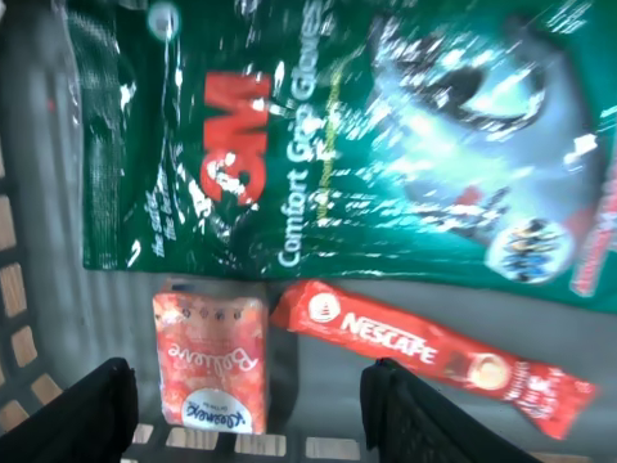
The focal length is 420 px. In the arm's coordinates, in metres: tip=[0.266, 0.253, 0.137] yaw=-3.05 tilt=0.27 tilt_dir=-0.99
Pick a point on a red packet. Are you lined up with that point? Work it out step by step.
Red packet: at (323, 313)
Spot straight below the gripper: (280, 256)
Error right in the image ≈ 0.021 m
Error up in the image ≈ -0.030 m
Image right, in the arm's axes = (cos(yaw), sin(yaw)) = (cos(-3.05), sin(-3.05)) = (-0.996, -0.091)
Image up, in the arm's axes = (-sin(yaw), cos(yaw)) = (0.091, -0.996)
Move = error right × image right + error up × image up = 0.021 × (-0.996, -0.091) + (-0.030) × (0.091, -0.996) = (-0.024, 0.028) m
Goal = tip + move = (0.266, 0.253) + (-0.024, 0.028) = (0.242, 0.281) m
Distance to move = √((-0.024)² + 0.028²) = 0.037 m
Lined up (within 0.02 m)? 0.037 ≥ 0.02, so no
